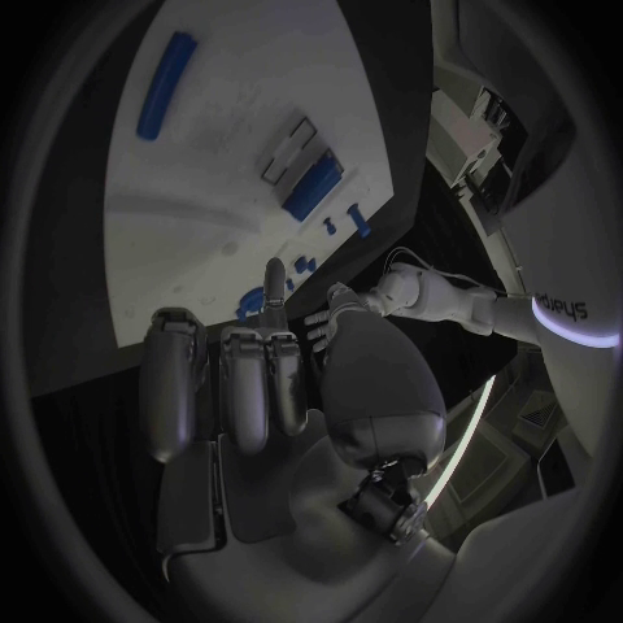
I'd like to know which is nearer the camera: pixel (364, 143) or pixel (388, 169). Pixel (364, 143), I think.
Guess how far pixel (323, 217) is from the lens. Somewhere near 0.239 m.
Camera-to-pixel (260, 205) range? 0.165 m or so.
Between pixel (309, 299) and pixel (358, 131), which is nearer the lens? Pixel (358, 131), by the look of it.
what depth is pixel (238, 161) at The depth is 0.113 m.
